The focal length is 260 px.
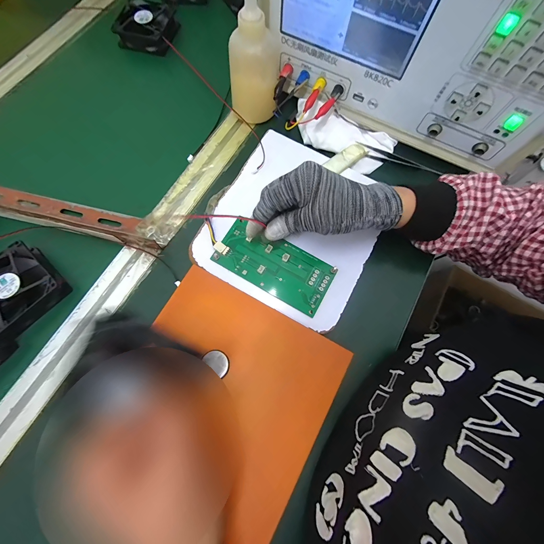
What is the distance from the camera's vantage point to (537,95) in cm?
25.6

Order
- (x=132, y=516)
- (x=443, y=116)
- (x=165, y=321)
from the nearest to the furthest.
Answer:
(x=132, y=516)
(x=165, y=321)
(x=443, y=116)

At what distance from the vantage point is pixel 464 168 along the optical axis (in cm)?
34.6

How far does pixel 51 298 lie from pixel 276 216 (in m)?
0.27

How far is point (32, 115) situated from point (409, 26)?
0.53 metres

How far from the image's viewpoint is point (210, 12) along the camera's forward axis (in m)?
0.47

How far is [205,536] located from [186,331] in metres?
0.16

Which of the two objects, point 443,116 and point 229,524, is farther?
point 443,116

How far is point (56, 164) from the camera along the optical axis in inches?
16.91

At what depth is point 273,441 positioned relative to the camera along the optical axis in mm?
249

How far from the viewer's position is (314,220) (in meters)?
0.25

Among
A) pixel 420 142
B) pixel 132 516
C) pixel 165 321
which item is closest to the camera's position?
pixel 132 516

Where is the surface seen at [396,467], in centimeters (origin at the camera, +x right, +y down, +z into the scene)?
(9.2, 14.3, 19.3)

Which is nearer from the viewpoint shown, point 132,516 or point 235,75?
point 132,516

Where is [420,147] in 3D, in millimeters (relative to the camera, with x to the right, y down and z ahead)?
(201, -169, 354)

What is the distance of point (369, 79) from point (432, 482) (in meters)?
0.40

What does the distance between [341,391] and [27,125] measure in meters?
0.59

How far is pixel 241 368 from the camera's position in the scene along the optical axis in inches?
10.61

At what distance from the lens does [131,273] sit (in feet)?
1.04

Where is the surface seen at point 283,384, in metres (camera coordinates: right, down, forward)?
(0.012, 0.115, 0.268)

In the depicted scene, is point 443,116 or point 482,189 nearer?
point 482,189

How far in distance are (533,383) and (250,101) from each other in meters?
0.41

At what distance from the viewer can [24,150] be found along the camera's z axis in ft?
1.32
